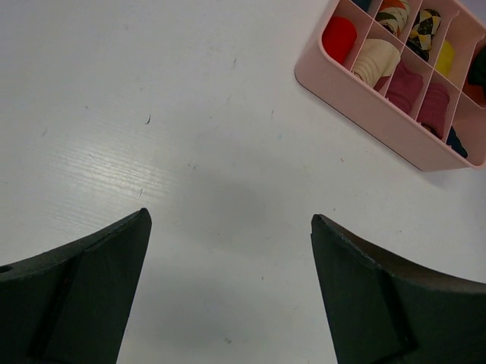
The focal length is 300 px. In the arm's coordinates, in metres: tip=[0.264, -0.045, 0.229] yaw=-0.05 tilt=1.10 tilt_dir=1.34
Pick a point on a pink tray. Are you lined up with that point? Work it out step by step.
Pink tray: pixel (329, 80)
Spot straight below the gripper: (172, 232)
Offset right in the picture ≈ 0.190 m
Offset up in the picture ≈ 0.207 m
Picture right, in the arm's axes = (cos(yaw), sin(yaw)) = (cos(-0.05), sin(-0.05)) = (0.999, -0.050)
Picture up, in the arm's axes = (-sin(yaw), cos(yaw)) = (0.050, 0.999)
Move = offset right × picture right + offset up × picture up = 0.190 × (0.999, -0.050) + 0.207 × (0.050, 0.999) = (0.200, 0.197) m
New position = tip + move = (0.264, -0.045) + (0.200, 0.197) = (0.464, 0.152) m
Length of the move = √(0.200² + 0.197²) = 0.281 m
Lined up (within 0.02 m)? 0.281 ≥ 0.02, so no
